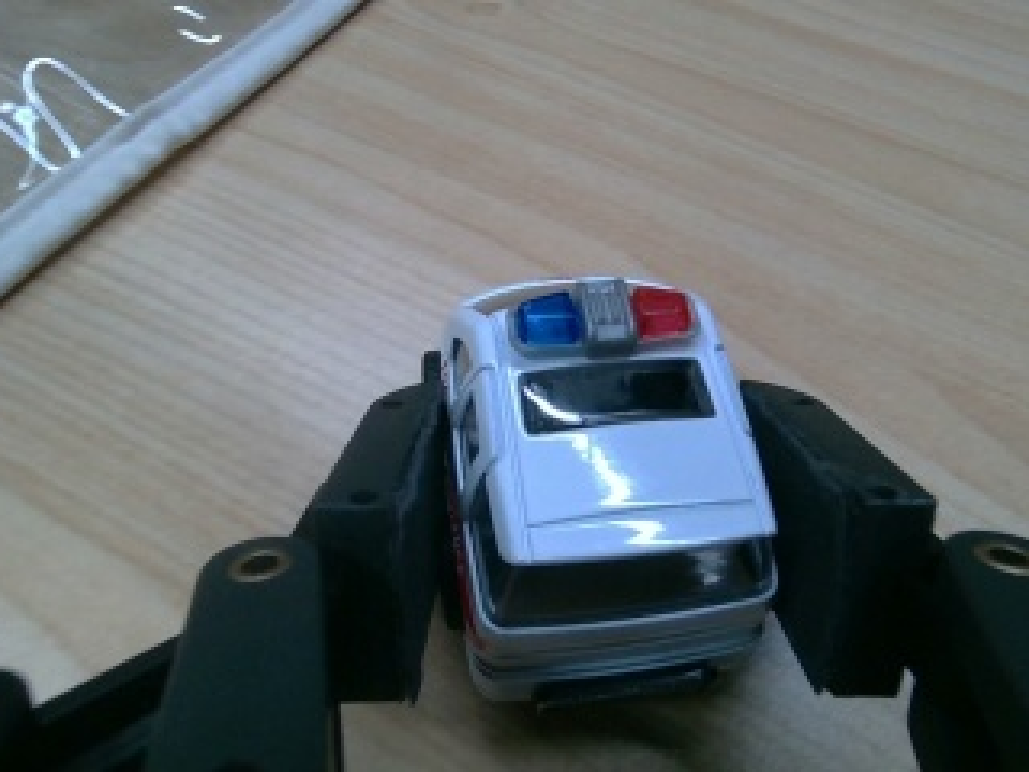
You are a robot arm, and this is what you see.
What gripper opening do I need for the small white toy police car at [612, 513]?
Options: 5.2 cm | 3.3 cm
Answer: 3.3 cm
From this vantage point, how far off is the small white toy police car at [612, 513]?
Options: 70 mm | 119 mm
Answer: 70 mm
